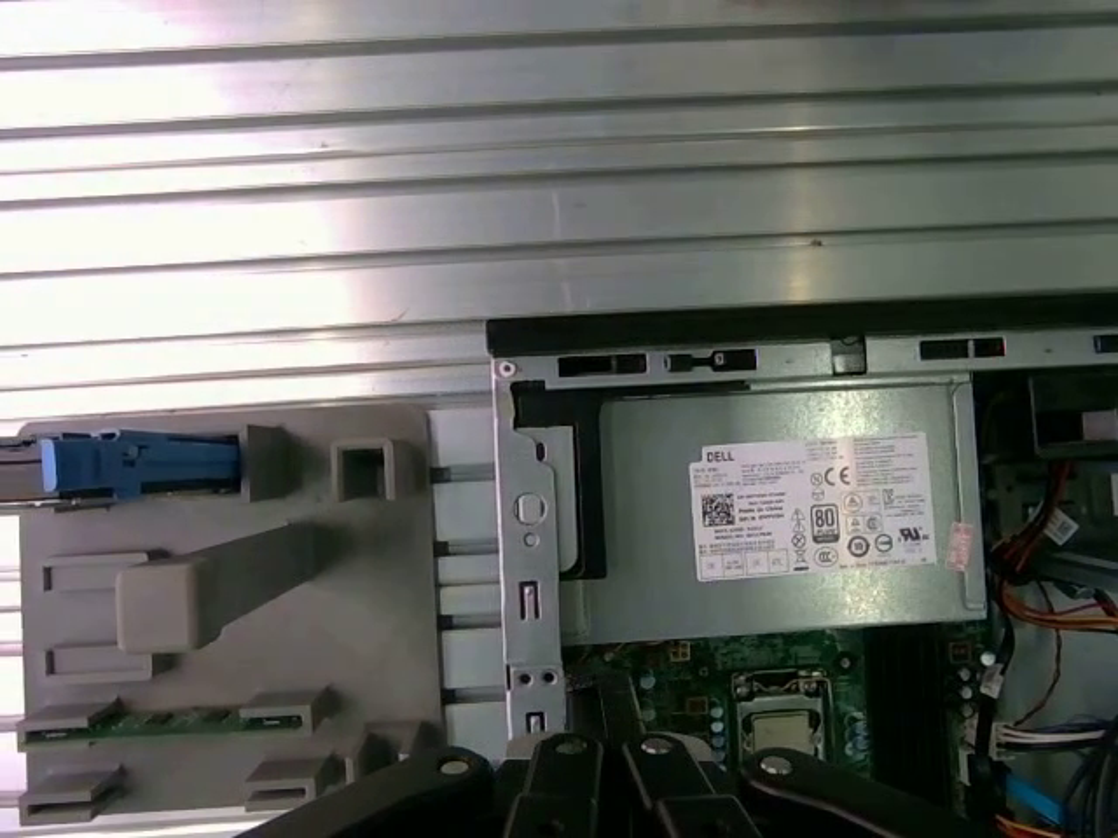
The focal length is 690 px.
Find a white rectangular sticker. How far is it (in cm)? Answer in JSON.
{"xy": [813, 505], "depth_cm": 21.8}
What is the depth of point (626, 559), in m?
0.216
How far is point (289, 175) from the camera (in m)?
0.377
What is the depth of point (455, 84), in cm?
38.1
